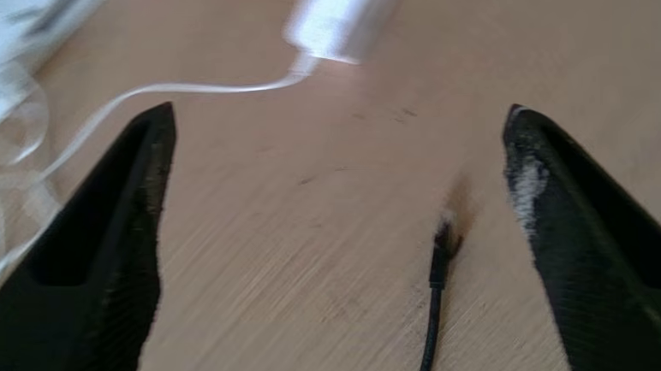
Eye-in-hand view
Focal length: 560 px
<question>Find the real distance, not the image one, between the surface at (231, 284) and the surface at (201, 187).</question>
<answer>Taking depth into account, the surface at (231, 284) and the surface at (201, 187) are 6.1 cm apart.</answer>
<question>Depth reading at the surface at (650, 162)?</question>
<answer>The picture puts the surface at (650, 162) at a depth of 29.3 cm.</answer>
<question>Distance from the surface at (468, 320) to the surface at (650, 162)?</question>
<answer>The direct distance between the surface at (650, 162) and the surface at (468, 320) works out to 12.2 cm.</answer>
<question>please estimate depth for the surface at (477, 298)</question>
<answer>Measured from the camera, the surface at (477, 298) is 30.2 cm away.</answer>
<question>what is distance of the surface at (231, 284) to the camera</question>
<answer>From the viewpoint of this photo, the surface at (231, 284) is 32.9 cm away.</answer>
